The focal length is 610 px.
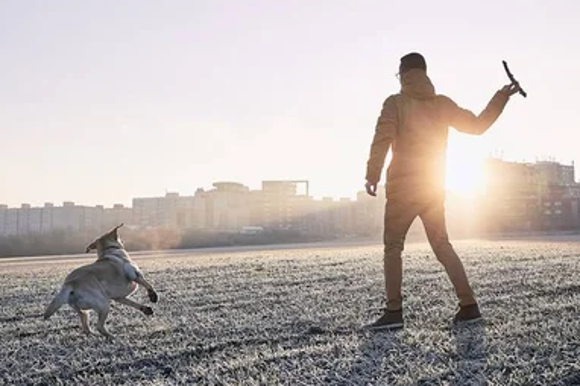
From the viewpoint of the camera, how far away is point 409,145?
5827 millimetres

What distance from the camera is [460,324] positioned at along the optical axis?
5.52m

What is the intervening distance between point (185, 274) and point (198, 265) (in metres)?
4.27

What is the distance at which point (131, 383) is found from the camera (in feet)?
12.3

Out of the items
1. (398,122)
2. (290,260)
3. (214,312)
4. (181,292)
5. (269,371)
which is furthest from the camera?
(290,260)

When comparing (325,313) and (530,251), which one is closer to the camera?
(325,313)

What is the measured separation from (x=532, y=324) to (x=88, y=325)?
4110 mm

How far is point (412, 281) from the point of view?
980 cm

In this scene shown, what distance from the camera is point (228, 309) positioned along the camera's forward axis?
7225mm

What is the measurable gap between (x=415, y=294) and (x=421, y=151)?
285cm

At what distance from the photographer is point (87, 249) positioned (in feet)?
23.2

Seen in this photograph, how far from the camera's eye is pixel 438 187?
19.4ft

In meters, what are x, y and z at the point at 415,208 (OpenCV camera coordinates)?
(1.17, 0.15, 5.79)

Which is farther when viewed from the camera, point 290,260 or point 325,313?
point 290,260

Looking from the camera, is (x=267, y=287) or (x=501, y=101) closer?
(x=501, y=101)

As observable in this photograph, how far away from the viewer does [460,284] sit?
573cm

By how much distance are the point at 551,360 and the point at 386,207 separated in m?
2.34

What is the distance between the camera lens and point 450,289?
333 inches

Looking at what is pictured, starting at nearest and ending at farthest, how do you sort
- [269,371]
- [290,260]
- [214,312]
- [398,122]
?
[269,371], [398,122], [214,312], [290,260]

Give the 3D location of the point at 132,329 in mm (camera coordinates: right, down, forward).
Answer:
(-1583, 1367, 6064)

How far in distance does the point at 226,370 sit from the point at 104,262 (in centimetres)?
276

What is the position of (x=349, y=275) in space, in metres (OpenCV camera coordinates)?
(1.12, 1.55, 11.53)

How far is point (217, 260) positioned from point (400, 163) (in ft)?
52.2
